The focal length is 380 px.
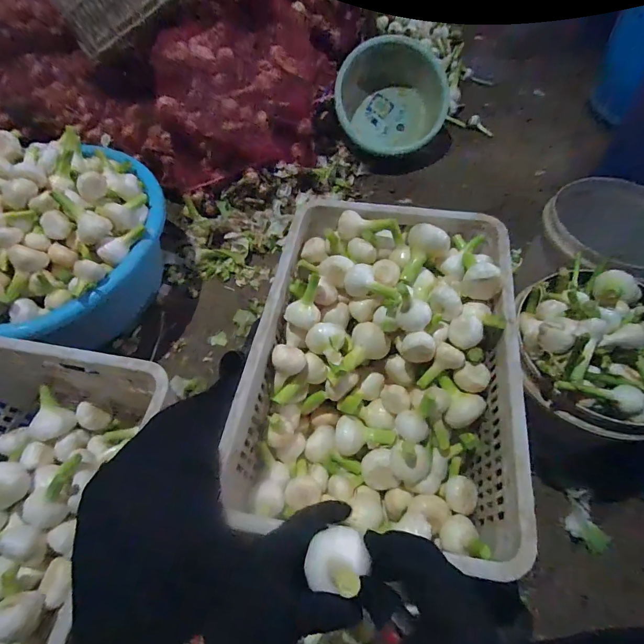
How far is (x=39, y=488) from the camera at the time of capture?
55.9 centimetres

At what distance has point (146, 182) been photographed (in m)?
0.849

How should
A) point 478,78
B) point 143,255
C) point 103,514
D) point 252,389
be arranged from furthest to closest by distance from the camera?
point 478,78, point 143,255, point 252,389, point 103,514

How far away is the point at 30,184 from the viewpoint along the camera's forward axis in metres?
0.690

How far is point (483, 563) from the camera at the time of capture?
1.241 ft

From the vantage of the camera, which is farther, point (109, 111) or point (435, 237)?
point (109, 111)

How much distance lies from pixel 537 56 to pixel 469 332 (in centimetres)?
150.2

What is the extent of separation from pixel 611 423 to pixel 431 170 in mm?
914

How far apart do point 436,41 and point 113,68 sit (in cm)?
117.7

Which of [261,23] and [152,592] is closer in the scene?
[152,592]

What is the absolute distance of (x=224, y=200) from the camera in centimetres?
101.4

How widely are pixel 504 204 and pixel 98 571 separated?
1179 mm

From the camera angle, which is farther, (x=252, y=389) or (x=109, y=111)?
(x=109, y=111)

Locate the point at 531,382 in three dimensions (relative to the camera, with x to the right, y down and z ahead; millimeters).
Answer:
(302, 87, 548)

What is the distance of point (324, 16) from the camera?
3.820ft

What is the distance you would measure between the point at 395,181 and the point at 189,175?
1.954 feet

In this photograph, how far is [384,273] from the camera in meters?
0.607

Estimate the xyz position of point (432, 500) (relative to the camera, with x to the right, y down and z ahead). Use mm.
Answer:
(155, 251, 534)

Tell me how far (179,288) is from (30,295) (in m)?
0.319

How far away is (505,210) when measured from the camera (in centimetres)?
107.2

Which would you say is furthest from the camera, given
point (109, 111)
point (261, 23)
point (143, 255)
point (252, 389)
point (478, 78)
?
point (478, 78)

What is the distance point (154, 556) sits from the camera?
0.382 metres

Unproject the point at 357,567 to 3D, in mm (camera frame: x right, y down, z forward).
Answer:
(26, 183, 283)
